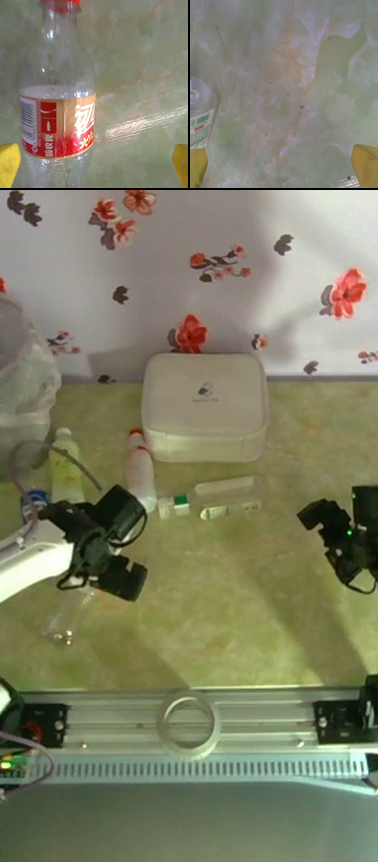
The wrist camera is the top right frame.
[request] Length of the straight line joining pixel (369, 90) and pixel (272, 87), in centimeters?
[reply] Somewhere around 8.5cm.
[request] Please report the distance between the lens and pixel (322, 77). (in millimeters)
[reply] I'd estimate 125mm.
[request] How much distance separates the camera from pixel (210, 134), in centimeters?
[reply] It's about 25.5cm away.
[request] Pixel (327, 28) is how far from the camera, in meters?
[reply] 0.114m from the camera.
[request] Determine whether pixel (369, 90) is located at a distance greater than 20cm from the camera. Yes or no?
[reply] No
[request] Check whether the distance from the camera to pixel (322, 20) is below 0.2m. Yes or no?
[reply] Yes
